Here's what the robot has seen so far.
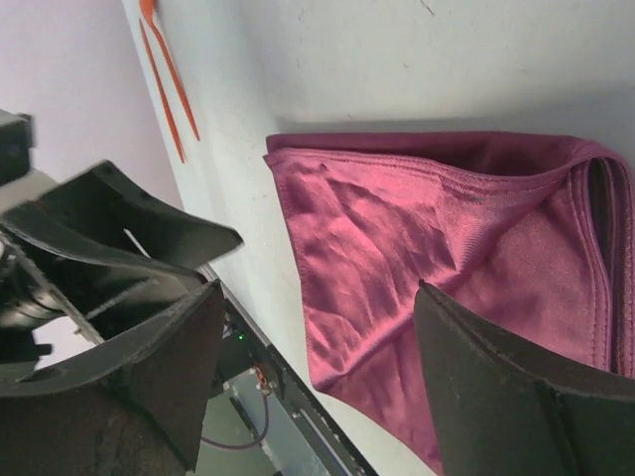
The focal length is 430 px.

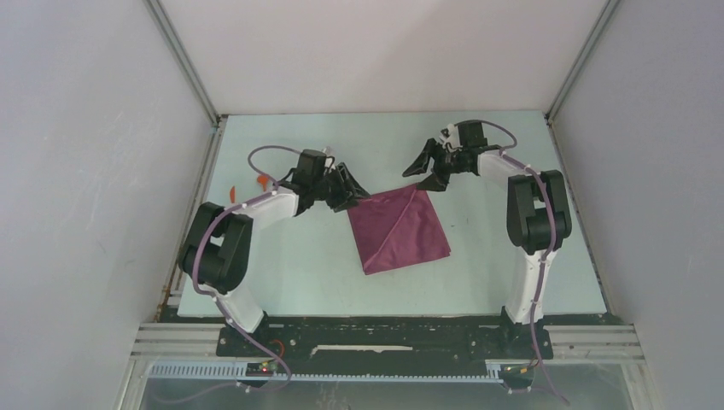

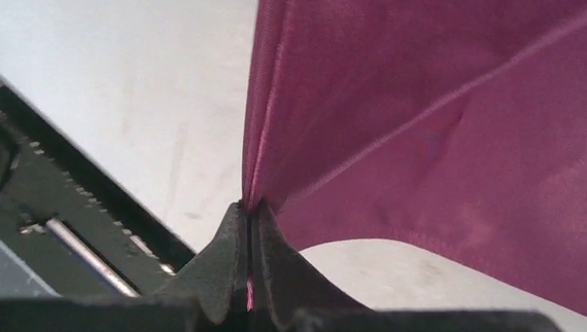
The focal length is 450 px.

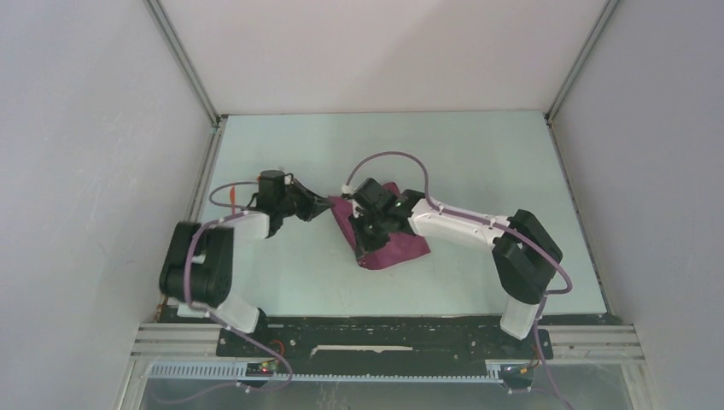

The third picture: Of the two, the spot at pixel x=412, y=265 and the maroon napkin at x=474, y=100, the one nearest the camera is the maroon napkin at x=474, y=100.
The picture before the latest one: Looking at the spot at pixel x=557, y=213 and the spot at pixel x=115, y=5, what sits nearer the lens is the spot at pixel x=557, y=213.
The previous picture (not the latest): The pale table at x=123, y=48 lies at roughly 0.234 m from the camera.
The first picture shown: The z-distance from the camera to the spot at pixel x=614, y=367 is 0.156 m.
